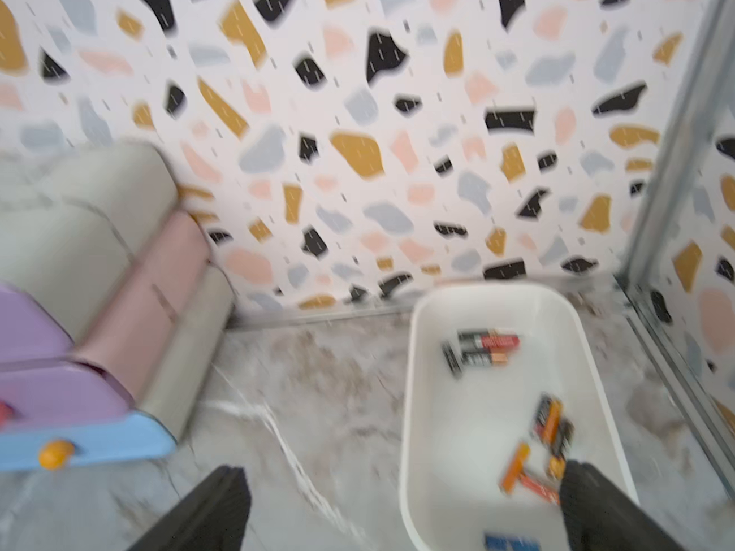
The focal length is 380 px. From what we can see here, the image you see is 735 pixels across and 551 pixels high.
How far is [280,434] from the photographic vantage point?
0.396 m

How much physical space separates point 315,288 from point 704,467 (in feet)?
1.470

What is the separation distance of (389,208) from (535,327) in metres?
0.211

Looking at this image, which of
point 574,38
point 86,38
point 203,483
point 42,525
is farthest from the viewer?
point 42,525

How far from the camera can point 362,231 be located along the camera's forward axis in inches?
18.67

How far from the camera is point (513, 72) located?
343mm

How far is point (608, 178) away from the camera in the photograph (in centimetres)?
40.7

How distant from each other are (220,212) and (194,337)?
0.134 metres

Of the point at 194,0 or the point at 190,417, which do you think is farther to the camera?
the point at 190,417

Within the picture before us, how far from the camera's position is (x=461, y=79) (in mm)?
351

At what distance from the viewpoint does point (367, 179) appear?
0.427 m

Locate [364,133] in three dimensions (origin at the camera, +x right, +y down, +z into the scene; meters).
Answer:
(-0.001, -0.137, 0.391)

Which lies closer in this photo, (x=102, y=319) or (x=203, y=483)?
(x=203, y=483)

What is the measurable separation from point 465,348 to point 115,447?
0.361 m

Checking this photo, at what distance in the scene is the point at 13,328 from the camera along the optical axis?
287 millimetres

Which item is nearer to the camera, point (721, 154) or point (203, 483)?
point (203, 483)

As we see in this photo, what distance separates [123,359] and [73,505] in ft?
0.538

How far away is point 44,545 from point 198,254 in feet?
0.896

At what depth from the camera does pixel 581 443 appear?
33.3 cm

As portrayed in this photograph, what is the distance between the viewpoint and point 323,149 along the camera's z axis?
40.5cm

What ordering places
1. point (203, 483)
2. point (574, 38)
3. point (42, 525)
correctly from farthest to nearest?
1. point (42, 525)
2. point (574, 38)
3. point (203, 483)

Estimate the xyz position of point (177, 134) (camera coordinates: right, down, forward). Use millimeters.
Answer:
(-185, -131, 398)

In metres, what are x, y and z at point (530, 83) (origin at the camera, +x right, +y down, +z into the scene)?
(0.158, -0.173, 0.348)
